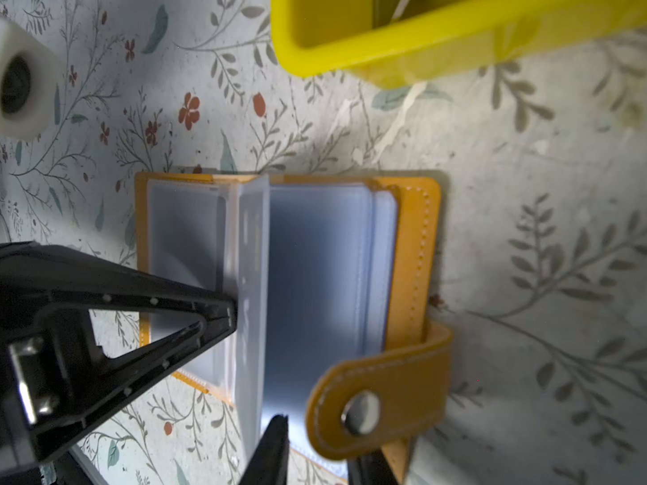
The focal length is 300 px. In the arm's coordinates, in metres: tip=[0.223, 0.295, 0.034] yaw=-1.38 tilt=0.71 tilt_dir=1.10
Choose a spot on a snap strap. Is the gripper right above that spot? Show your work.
Snap strap: at (386, 393)
Where the gripper would land: (349, 400)
Gap right in the picture: about 0.028 m
Gap up in the picture: about 0.024 m
Picture right, in the arm's axes = (cos(yaw), sin(yaw)) = (cos(-1.38), sin(-1.38)) = (0.190, -0.982)
Picture up, in the arm's axes = (-sin(yaw), cos(yaw)) = (0.982, 0.190)
Move = gap right * picture right + gap up * picture up = 0.028 * (0.190, -0.982) + 0.024 * (0.982, 0.190) = (0.029, -0.023) m
Target = tip + move = (0.223, 0.295) + (0.029, -0.023) = (0.252, 0.272) m
Length of the move = sqrt(0.029^2 + (-0.023)^2) = 0.037 m
Lined up (within 0.02 m)? 0.037 >= 0.02, so no
